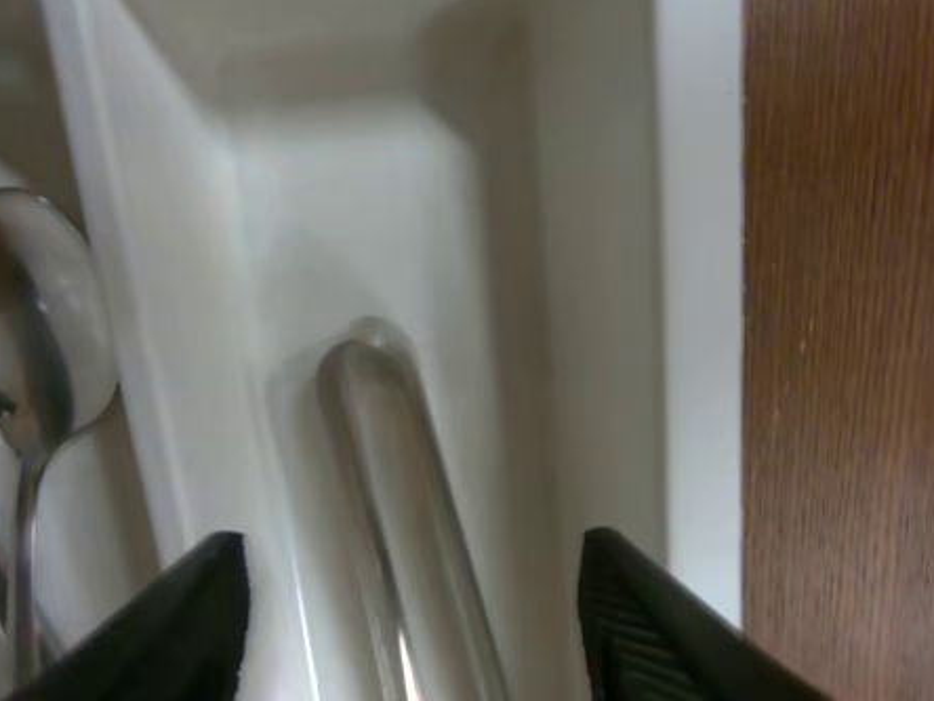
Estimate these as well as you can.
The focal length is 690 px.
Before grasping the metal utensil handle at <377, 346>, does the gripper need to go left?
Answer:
Yes.
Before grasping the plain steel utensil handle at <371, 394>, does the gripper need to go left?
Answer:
Yes.
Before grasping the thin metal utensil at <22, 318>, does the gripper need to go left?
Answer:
Yes.
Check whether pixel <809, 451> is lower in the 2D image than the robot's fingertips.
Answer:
No.
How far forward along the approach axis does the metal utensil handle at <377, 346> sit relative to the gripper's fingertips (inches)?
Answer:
Around 3.2in to go.
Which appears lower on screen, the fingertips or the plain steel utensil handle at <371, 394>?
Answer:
In the 2D image, the fingertips appear lower than the plain steel utensil handle at <371, 394>.
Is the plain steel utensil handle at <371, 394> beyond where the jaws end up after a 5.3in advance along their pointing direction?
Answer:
No.
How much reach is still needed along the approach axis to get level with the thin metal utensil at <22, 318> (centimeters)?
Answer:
Around 5.7cm to go.
